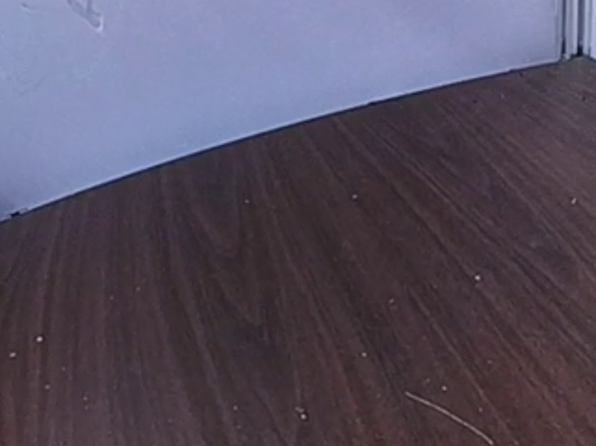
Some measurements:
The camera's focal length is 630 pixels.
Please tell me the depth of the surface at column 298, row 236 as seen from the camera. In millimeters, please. 449 mm
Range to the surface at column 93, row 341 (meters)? 0.400 m
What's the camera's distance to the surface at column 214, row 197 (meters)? 0.515 m
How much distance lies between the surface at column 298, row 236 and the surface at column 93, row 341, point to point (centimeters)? 15.9 cm
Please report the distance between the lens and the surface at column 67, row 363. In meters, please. 0.387 m
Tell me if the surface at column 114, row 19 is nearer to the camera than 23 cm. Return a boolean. False
